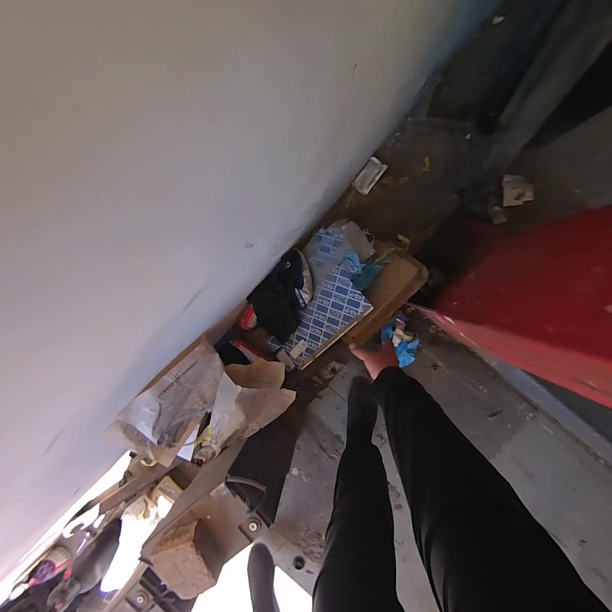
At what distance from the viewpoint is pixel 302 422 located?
1070 mm

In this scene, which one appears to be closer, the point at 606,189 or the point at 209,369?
the point at 209,369

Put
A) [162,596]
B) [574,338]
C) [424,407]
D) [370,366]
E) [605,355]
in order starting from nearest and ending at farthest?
[605,355]
[574,338]
[424,407]
[370,366]
[162,596]

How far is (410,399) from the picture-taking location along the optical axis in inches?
18.71

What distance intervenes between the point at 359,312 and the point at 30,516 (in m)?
0.973

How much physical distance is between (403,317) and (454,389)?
322 mm

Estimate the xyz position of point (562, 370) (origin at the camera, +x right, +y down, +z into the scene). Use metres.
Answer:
(0.378, 0.095, 0.413)

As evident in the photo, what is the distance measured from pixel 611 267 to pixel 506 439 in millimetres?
885

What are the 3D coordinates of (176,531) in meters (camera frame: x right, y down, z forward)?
(-0.312, 0.541, 0.674)

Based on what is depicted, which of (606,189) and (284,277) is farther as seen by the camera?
(606,189)

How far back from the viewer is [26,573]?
3.591ft

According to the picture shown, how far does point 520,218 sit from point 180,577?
137.0cm

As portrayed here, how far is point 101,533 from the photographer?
45.08 inches

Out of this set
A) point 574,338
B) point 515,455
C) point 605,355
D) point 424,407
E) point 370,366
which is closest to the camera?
point 605,355

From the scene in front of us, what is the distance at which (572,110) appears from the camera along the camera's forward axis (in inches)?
27.75

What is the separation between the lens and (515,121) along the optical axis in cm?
60.0

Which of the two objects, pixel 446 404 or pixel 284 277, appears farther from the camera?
pixel 446 404

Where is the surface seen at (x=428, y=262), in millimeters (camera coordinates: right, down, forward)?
(427, -151, 978)

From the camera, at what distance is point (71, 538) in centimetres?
118.5

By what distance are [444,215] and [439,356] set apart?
0.488 metres

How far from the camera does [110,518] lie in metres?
1.176

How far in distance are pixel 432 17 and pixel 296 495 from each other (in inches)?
61.33

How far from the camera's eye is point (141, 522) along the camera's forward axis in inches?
43.09
